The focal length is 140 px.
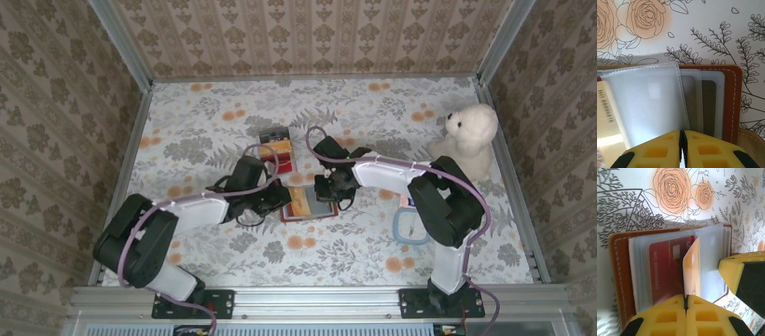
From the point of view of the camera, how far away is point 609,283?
90mm

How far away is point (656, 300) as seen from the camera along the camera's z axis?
3.85 inches

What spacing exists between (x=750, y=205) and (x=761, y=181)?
5.7cm

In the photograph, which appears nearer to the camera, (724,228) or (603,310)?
(603,310)

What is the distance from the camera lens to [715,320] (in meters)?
0.066

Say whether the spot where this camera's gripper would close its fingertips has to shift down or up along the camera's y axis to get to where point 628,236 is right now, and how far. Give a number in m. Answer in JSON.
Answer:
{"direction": "up", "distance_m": 0.044}

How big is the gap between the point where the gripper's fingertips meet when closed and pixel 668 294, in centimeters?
1.8

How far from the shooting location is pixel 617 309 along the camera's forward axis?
9.7 cm

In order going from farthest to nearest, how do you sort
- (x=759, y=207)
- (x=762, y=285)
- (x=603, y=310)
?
(x=759, y=207) → (x=762, y=285) → (x=603, y=310)

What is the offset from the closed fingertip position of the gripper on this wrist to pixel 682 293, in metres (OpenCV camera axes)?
(-0.002, 0.001, 0.024)

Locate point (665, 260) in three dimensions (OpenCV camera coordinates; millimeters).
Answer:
(-11, 6, 99)

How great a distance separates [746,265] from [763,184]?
20.5 centimetres

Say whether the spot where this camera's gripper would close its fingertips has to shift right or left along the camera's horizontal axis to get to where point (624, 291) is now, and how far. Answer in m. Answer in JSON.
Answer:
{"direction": "left", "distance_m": 0.039}

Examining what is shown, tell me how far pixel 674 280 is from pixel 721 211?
10.7cm

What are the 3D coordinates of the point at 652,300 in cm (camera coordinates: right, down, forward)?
(-2.0, 3.4, 9.6)

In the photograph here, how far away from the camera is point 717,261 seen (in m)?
0.164

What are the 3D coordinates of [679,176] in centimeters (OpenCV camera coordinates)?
(-0.1, -6.4, 11.5)

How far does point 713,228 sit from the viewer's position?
0.149 meters

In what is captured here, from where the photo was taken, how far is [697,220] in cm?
14.0

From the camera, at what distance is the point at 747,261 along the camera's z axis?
13.2cm

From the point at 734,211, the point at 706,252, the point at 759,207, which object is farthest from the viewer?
the point at 759,207

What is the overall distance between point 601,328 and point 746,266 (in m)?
0.126

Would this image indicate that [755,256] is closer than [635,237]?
No

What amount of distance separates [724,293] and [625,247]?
6.32 inches

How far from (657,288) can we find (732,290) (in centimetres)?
8.2

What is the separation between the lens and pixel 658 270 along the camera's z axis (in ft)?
0.313

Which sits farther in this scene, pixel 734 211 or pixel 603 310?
pixel 734 211
